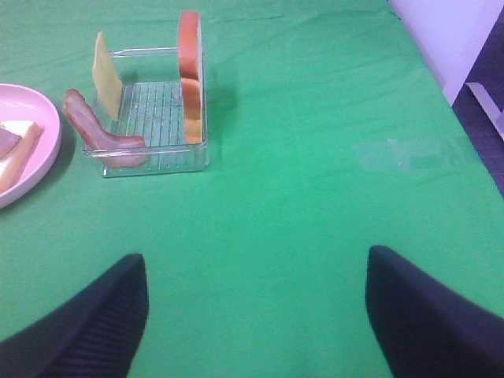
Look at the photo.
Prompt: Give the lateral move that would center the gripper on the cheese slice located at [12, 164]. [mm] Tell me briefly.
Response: 260 mm to the left, roughly.

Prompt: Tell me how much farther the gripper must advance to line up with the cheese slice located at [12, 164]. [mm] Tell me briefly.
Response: 322 mm more.

